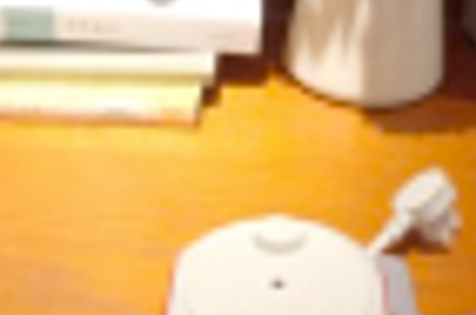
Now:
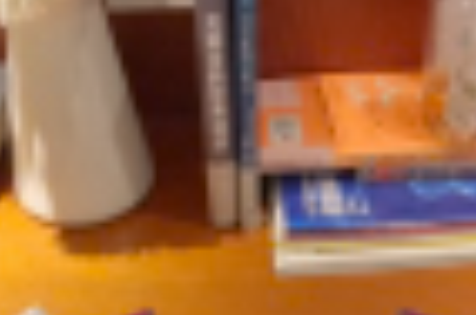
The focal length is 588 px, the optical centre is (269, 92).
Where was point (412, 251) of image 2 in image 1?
out of view
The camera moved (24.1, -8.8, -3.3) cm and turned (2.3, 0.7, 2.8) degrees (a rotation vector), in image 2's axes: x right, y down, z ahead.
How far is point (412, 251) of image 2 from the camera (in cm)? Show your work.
Same point in image 1: out of view, so can't triangulate
Depth: about 42.6 cm
